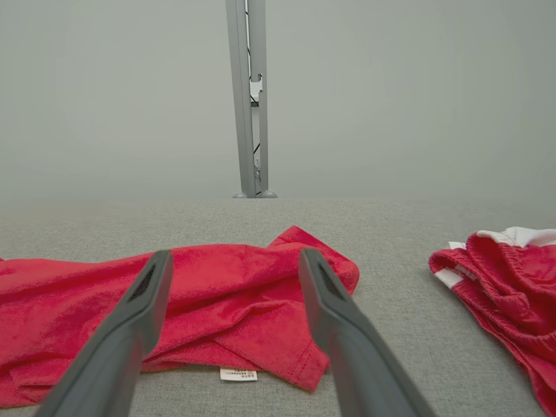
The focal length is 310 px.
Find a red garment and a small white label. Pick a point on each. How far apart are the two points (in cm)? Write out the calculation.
Red garment: pixel (79, 320), depth ≈ 22.7 cm
Small white label: pixel (239, 374), depth ≈ 21.5 cm
Difference across the image ≈ 12.0 cm
Depth difference = 22.7 - 21.5 = 1.2 cm
Straight-line distance = √(difference across the image² + depth difference²) = √(12.0² + 1.2²) = 12.1 cm
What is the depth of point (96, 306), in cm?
22.9
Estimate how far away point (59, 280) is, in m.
0.242
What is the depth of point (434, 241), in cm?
33.5
